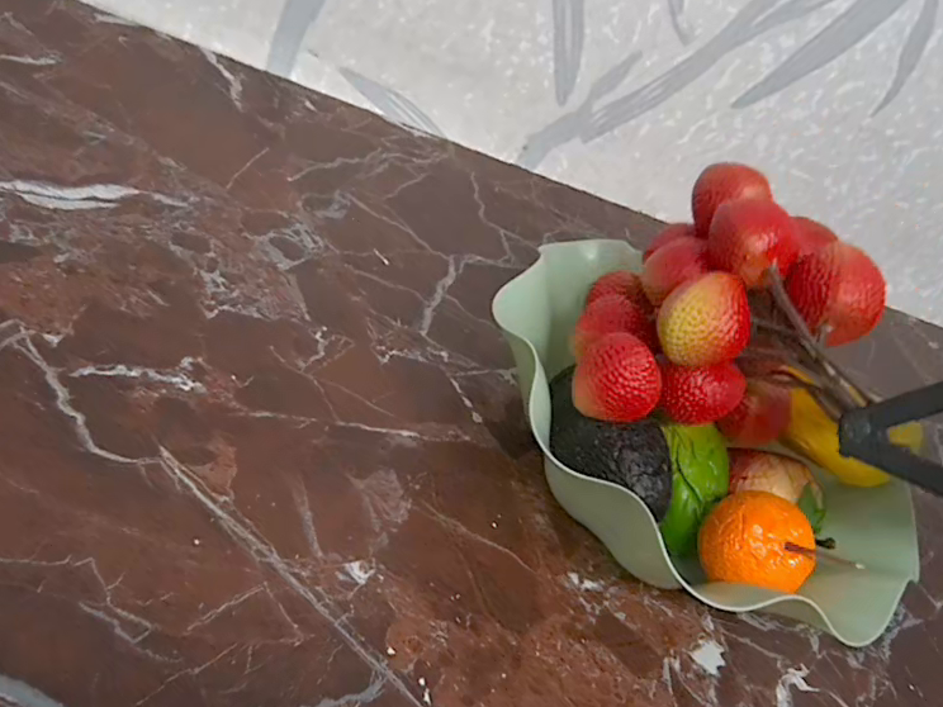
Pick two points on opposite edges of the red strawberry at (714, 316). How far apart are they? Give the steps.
Real size ≈ 3.8 cm
Edge pixels: (658, 330), (749, 309)
Size in pixels = √((749 − 658)² + (330 − 309)²) = 93 px
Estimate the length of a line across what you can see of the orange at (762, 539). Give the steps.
Real size ≈ 4.9 cm
Edge pixels: (698, 529), (813, 548)
Size in pixels = √((813 − 698)² + (548 − 529)²) = 117 px
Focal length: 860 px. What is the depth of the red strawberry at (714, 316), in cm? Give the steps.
Distance = focal length × real size ÷ size in pixels = 860 × 3.8 ÷ 93 = 35.1 cm
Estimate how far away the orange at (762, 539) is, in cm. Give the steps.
Distance = focal length × real size ÷ size in pixels = 860 × 4.9 ÷ 117 = 36.0 cm
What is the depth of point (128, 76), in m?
0.511
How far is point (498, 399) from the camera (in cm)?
45.1
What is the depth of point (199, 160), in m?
0.483
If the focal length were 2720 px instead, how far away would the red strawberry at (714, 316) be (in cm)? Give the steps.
Distance = focal length × real size ÷ size in pixels = 2720 × 3.8 ÷ 93 = 111.1 cm
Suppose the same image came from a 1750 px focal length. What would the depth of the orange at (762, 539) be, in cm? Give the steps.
Distance = focal length × real size ÷ size in pixels = 1750 × 4.9 ÷ 117 = 73.3 cm
